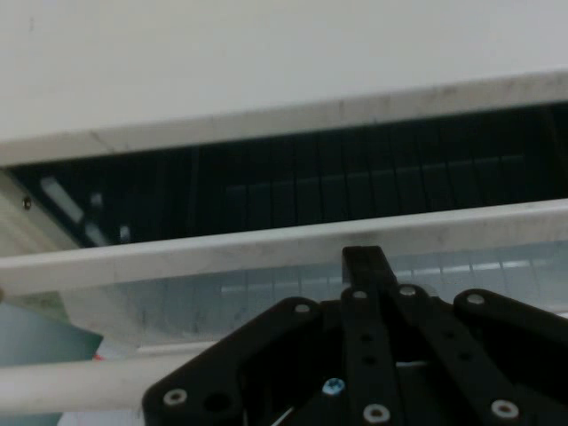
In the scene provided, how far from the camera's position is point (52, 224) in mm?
309

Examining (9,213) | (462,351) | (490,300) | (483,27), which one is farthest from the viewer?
(9,213)

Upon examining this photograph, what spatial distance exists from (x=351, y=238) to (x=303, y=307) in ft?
0.248

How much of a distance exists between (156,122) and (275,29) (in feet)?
0.206

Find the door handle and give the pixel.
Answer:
(71, 385)

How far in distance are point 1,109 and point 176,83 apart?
0.075m

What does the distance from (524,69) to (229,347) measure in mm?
140

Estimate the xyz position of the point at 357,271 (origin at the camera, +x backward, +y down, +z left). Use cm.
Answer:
(-16.8, 1.8, -2.3)

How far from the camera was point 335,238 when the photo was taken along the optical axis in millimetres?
213

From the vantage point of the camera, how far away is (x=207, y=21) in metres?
0.232

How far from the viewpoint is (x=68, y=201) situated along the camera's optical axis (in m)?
0.325

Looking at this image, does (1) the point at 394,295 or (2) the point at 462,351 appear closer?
(2) the point at 462,351

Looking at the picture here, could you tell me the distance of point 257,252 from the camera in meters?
0.221

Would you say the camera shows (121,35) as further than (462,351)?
Yes

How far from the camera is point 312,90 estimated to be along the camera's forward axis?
0.654ft

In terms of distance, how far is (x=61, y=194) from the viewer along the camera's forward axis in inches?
12.50

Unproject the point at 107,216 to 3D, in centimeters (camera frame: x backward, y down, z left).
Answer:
(-36.6, 0.3, 12.0)

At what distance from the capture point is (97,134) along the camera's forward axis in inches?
8.26
